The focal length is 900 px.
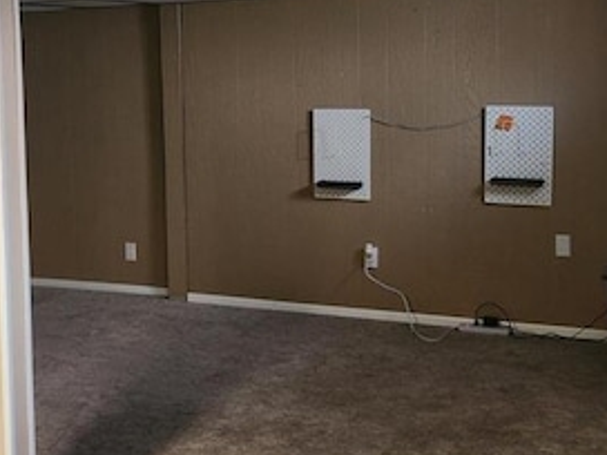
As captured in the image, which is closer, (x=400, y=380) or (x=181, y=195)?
(x=400, y=380)

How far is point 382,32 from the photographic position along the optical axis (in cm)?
576

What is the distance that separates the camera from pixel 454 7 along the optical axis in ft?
18.2

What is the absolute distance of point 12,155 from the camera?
2.83 metres

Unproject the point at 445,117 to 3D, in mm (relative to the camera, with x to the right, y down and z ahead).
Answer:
(882, -699, 5718)

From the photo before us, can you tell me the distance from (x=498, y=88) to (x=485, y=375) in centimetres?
174

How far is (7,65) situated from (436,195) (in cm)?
354

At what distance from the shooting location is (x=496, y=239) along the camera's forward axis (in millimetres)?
5749

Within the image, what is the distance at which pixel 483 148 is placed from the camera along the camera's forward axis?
223 inches

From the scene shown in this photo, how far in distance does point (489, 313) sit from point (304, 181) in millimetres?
1446

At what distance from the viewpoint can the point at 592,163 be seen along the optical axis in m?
5.50

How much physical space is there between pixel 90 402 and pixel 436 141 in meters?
2.65

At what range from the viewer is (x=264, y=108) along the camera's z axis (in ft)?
20.2

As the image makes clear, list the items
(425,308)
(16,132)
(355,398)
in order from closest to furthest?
(16,132) → (355,398) → (425,308)

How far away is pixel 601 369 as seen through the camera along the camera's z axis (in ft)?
16.8

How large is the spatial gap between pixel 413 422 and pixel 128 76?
135 inches

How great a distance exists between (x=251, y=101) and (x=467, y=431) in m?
2.82

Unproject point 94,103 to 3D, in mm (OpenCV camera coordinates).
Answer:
(-1572, -929, 6635)

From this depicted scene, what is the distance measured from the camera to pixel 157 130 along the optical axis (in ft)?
21.4

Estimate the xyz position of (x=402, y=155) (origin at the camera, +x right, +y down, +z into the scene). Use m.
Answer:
(0.63, -0.47, 5.85)

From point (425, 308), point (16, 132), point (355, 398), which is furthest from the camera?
point (425, 308)

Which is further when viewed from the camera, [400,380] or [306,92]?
[306,92]
